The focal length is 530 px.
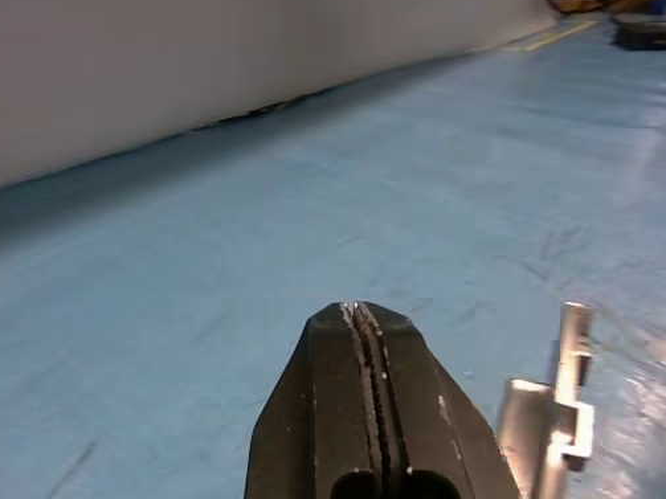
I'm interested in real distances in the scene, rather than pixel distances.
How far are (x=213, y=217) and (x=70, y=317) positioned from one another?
5.23 inches

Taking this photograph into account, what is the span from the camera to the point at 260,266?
327 mm

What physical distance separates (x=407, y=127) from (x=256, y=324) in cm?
33.6

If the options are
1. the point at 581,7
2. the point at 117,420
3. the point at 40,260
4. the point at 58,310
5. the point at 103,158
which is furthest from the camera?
the point at 581,7

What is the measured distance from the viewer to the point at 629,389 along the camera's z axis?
0.237m

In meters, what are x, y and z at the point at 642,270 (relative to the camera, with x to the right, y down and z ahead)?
(0.185, 0.013, 0.319)

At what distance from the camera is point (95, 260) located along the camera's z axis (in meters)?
0.336

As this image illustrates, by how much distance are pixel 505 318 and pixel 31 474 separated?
0.773ft

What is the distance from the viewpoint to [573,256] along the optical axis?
334 mm

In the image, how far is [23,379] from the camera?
0.797ft

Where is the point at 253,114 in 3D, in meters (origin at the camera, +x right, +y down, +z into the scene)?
(-0.090, -0.152, 0.595)

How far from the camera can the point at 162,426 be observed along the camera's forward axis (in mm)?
219

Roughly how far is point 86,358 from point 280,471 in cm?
22.9

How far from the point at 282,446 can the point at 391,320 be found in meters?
0.031

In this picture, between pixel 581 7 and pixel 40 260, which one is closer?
pixel 40 260

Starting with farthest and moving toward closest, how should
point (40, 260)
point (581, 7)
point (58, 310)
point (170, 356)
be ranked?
point (581, 7)
point (40, 260)
point (58, 310)
point (170, 356)

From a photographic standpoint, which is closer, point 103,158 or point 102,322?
point 102,322

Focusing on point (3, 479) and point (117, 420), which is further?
point (117, 420)

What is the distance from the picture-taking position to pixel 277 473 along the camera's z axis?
0.204ft

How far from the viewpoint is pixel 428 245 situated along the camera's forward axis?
34.6 centimetres

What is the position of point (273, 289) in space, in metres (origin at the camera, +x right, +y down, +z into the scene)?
(-0.035, 0.024, 0.308)

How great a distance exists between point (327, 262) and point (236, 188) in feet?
0.449

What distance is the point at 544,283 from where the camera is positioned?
30.8cm
